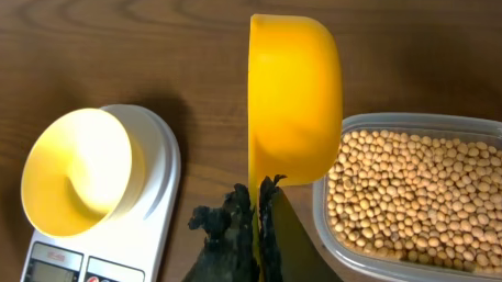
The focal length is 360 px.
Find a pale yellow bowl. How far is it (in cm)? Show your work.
Pixel: (78, 169)
Edge pixels: (48, 127), (104, 219)
Apparent span = √((104 - 48)² + (219 - 127)²) = 108 px
Actual span ≈ 10.6 cm
Distance = focal length · actual span / apparent span = 360 · 10.6 / 108 = 35.3 cm
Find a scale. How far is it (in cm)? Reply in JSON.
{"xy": [106, 259], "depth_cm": 35.0}
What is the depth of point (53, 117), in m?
0.467
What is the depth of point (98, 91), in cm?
46.2
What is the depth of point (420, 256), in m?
0.253
